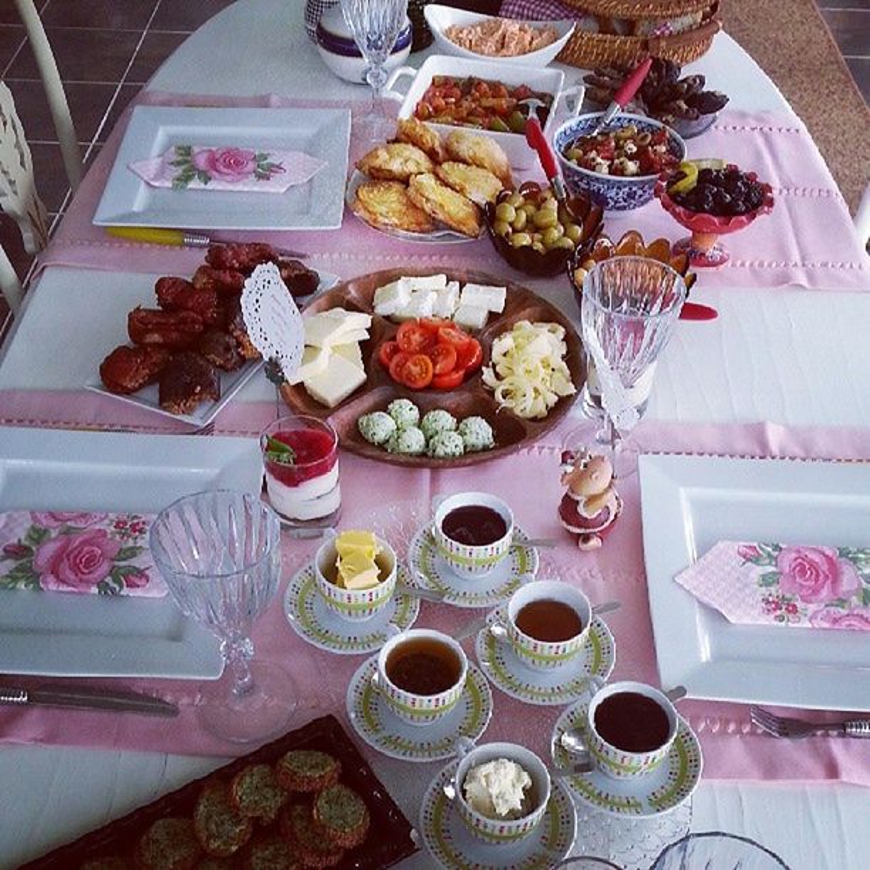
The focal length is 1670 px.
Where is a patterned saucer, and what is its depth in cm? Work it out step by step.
Pixel: (489, 855)
Edges: (420, 828), (573, 839)
Span in the image = sqrt((573 - 420)^2 + (839 - 828)^2) = 153 px
True span: about 11.4 cm
Distance from the camera = focal length * true span / span in the image = 1670 * 11.4 / 153 = 124.4 cm
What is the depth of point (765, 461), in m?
1.518
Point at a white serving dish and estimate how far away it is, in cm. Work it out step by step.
Pixel: (228, 202)
Edges: (108, 179), (344, 162)
Span in the image = sqrt((344 - 108)^2 + (179 - 162)^2) = 237 px
True span: about 26.2 cm
Distance from the camera = focal length * true span / span in the image = 1670 * 26.2 / 237 = 184.6 cm
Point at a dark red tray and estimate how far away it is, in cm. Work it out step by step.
Pixel: (185, 799)
Edges: (23, 867), (384, 788)
Span in the image = sqrt((384 - 23)^2 + (867 - 788)^2) = 370 px
True span: about 27.4 cm
Distance from the camera = focal length * true span / span in the image = 1670 * 27.4 / 370 = 123.7 cm
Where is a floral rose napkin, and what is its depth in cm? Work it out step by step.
Pixel: (228, 168)
Edges: (130, 168), (321, 168)
Span in the image = 321 - 130 = 191 px
True span: about 21.4 cm
Distance from the camera = focal length * true span / span in the image = 1670 * 21.4 / 191 = 187.1 cm
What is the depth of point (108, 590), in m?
1.394
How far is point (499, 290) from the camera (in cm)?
167.5
